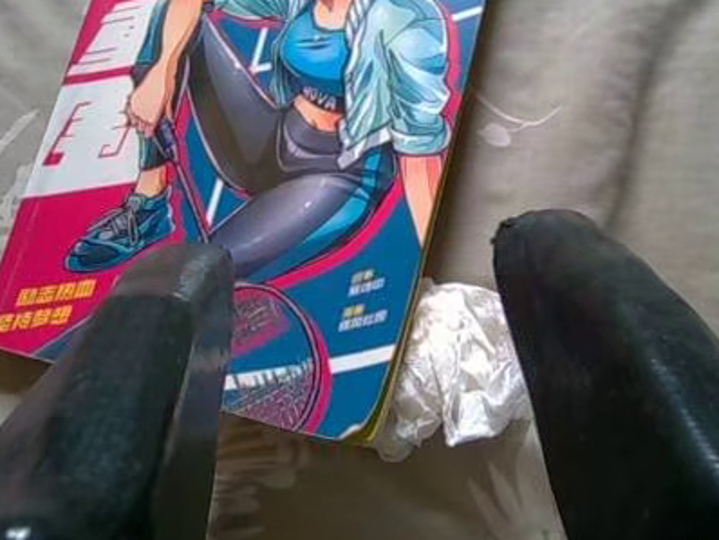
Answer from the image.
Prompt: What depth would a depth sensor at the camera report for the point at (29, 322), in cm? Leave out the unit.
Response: 20.4

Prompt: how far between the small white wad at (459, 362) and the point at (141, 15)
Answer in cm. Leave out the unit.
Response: 14.0

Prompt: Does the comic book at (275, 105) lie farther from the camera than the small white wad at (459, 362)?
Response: yes

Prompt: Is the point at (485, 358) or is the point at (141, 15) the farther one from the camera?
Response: point at (141, 15)

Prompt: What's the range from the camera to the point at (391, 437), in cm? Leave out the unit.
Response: 18.2

